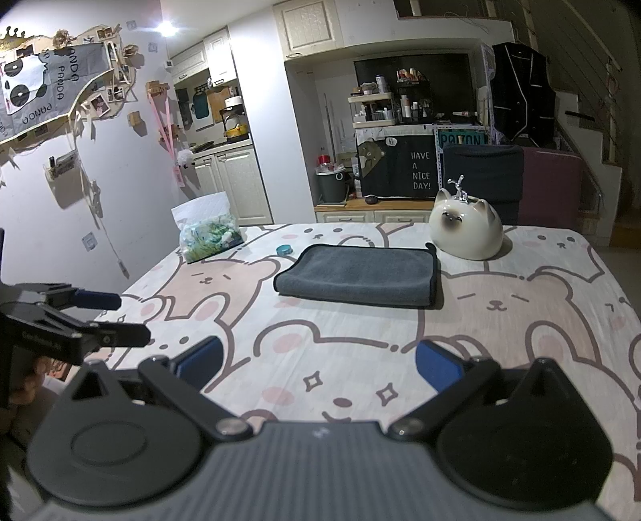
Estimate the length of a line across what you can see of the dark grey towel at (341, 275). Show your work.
Actual size: about 30.2 cm
Edges: (277, 275), (436, 275)
Apparent size = 436 - 277 = 159 px
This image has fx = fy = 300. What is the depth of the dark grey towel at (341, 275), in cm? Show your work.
Depth = focal length * actual size / apparent size = 300 * 30.2 / 159 = 57.0 cm
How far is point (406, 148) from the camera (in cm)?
202.6
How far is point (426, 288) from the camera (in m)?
0.461
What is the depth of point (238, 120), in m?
2.470
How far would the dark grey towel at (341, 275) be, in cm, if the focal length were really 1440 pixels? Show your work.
Depth = focal length * actual size / apparent size = 1440 * 30.2 / 159 = 273.5 cm
